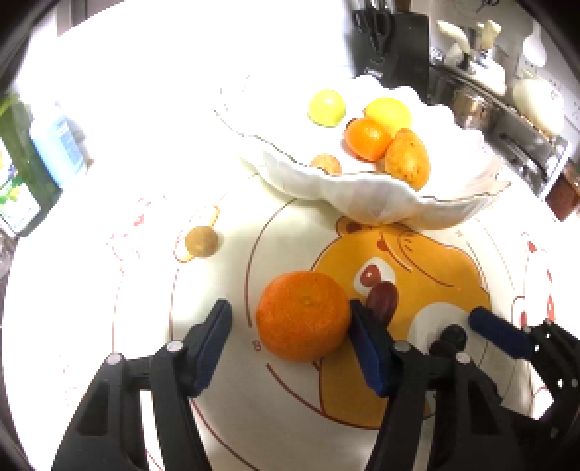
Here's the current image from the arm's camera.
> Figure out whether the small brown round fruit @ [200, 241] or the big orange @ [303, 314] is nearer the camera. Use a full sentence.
In the depth comparison of the big orange @ [303, 314] and the small brown round fruit @ [200, 241], the closer one is the big orange.
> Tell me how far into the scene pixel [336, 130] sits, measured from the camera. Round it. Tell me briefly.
The range from the camera to pixel [336, 130] is 24 cm.
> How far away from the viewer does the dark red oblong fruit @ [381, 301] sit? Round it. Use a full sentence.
Along the camera's viewing axis, the dark red oblong fruit @ [381, 301] is 11 cm out.
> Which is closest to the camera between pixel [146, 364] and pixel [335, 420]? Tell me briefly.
Depth-wise, of pixel [146, 364] and pixel [335, 420], the nearer is pixel [146, 364].
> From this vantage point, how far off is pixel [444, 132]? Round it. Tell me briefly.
Measured from the camera, pixel [444, 132] is 21 cm away.
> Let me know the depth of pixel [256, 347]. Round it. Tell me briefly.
Along the camera's viewing axis, pixel [256, 347] is 11 cm out.
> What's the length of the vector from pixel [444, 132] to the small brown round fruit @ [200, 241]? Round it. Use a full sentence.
The distance from pixel [444, 132] to the small brown round fruit @ [200, 241] is 30 cm.
